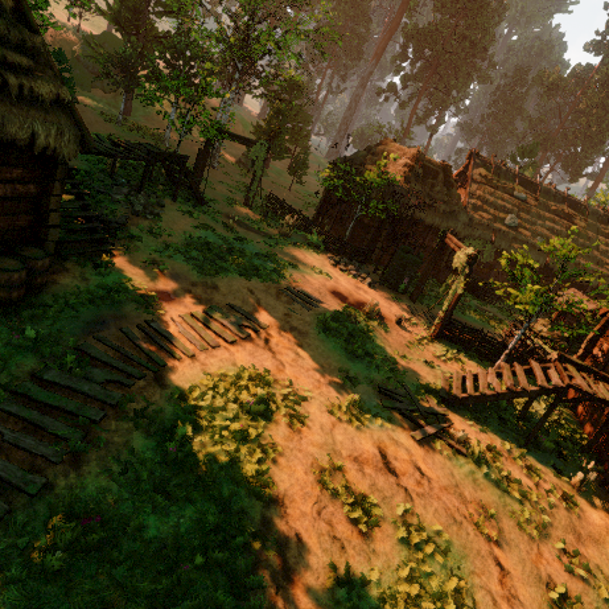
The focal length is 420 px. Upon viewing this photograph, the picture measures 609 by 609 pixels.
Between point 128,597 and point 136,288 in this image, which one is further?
point 136,288

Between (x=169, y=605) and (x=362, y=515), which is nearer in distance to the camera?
(x=169, y=605)

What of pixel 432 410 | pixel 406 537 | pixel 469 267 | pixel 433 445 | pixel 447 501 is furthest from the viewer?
pixel 469 267

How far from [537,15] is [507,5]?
27654mm

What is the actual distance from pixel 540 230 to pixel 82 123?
2721 cm

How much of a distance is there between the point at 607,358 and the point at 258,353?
12.3 m

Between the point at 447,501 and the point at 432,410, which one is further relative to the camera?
the point at 432,410

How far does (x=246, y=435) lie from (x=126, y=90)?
2948 cm

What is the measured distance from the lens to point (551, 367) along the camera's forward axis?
38.6 feet

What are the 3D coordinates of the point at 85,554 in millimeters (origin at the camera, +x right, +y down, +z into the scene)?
(-2702, 3081, 5398)

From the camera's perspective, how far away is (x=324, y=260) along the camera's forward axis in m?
20.2

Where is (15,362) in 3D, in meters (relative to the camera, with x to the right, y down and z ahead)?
(-5.07, 1.01, 7.63)

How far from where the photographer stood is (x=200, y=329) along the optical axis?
1073 centimetres

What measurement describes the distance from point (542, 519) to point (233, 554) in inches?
285

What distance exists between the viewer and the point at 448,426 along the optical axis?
34.7 feet

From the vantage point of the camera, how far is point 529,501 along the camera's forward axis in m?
9.69

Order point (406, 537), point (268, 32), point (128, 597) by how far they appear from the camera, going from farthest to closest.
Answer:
point (268, 32), point (406, 537), point (128, 597)

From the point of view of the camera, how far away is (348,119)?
56.3 meters

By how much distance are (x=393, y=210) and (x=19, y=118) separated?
16424 millimetres

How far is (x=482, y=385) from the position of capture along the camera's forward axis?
38.8 feet

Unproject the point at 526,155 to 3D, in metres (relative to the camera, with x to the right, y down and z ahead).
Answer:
(23.05, -15.50, 42.72)

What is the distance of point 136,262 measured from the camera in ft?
41.7

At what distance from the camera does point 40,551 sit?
518 cm
